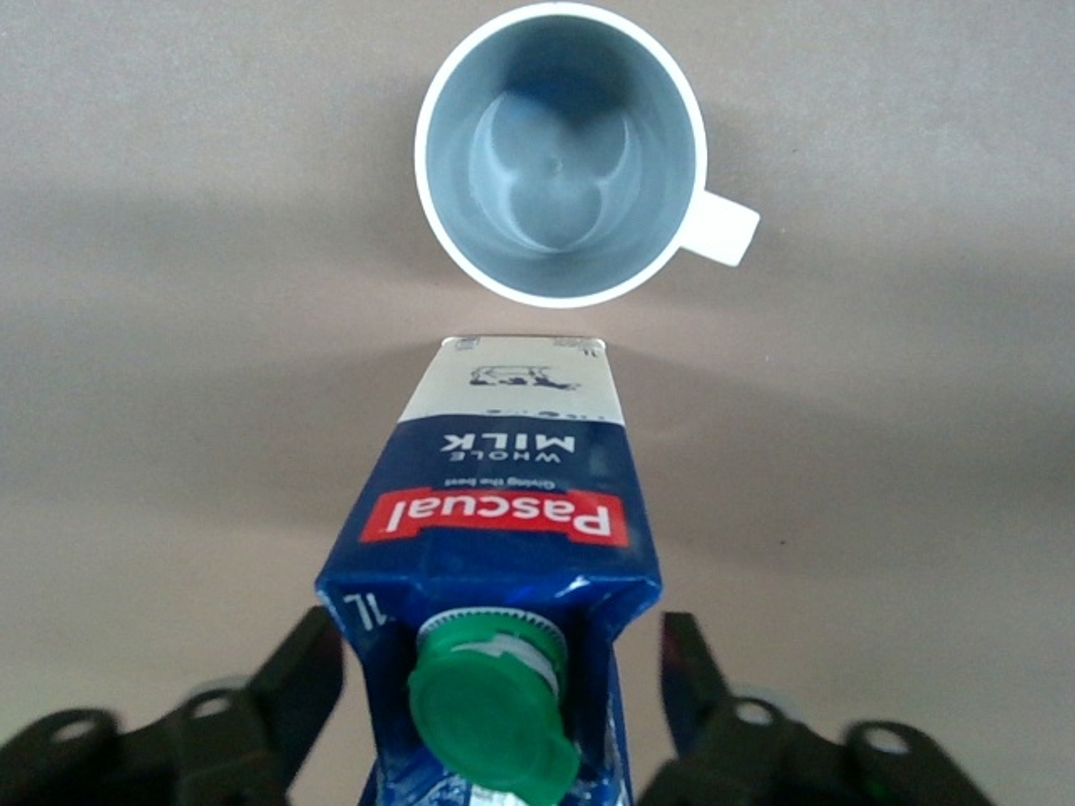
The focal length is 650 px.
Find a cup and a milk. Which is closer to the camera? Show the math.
Cup: pixel (558, 151), depth ≈ 27.0 cm
Milk: pixel (506, 506), depth ≈ 14.4 cm
Comparison: 14.4 < 27.0
Answer: milk
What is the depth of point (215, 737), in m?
0.100
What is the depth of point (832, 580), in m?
0.345
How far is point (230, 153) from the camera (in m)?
0.274
